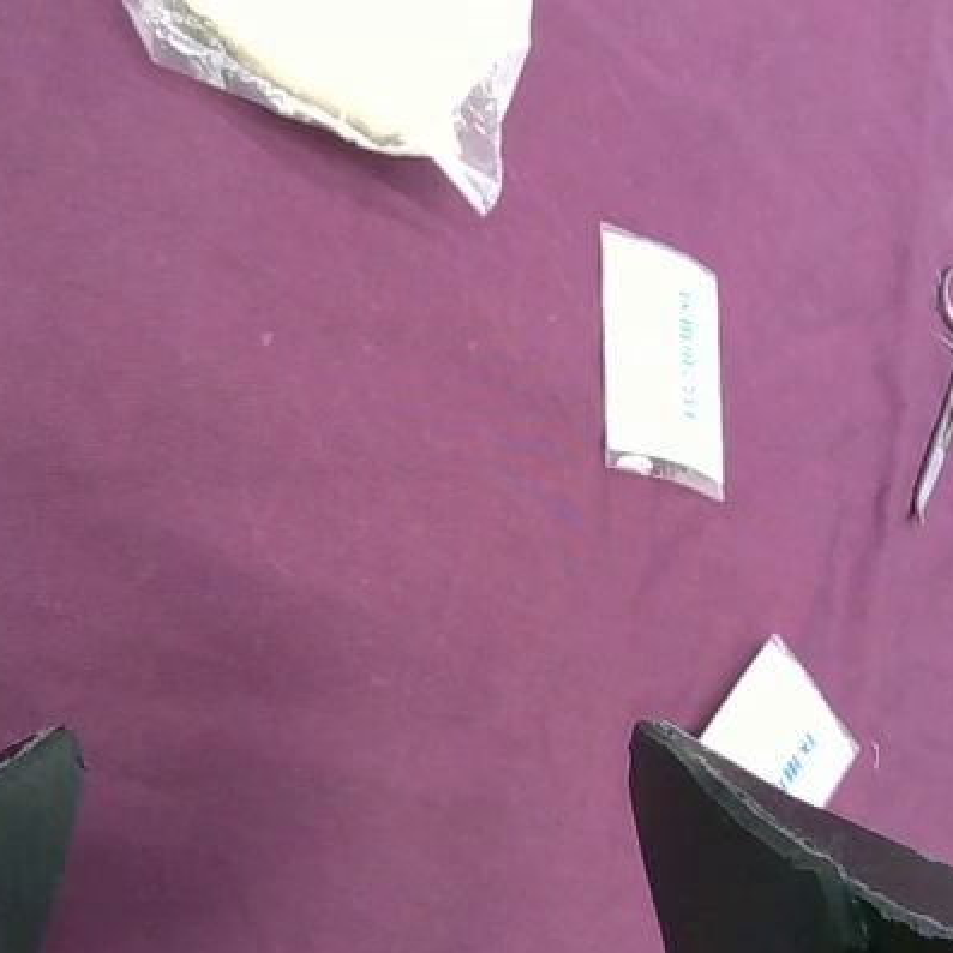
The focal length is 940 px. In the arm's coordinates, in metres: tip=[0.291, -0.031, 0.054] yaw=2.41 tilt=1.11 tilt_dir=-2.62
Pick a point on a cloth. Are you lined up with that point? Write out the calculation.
Cloth: pixel (181, 445)
Spot straight below the gripper: (246, 740)
Offset right in the image: about -0.017 m
Offset up in the image: about 0.057 m
Image right, in the arm's axes = (cos(yaw), sin(yaw)) = (cos(2.41), sin(2.41)) = (-0.744, 0.668)
Image up, in the arm's axes = (-sin(yaw), cos(yaw)) = (-0.668, -0.744)
Move = offset right * image right + offset up * image up = -0.017 * (-0.744, 0.668) + 0.057 * (-0.668, -0.744) = (-0.025, -0.054) m
New position = tip + move = (0.291, -0.031) + (-0.025, -0.054) = (0.266, -0.085) m
Distance to move = sqrt((-0.025)^2 + (-0.054)^2) = 0.060 m
Lined up (within 0.02 m)? 0.060 >= 0.02, so no
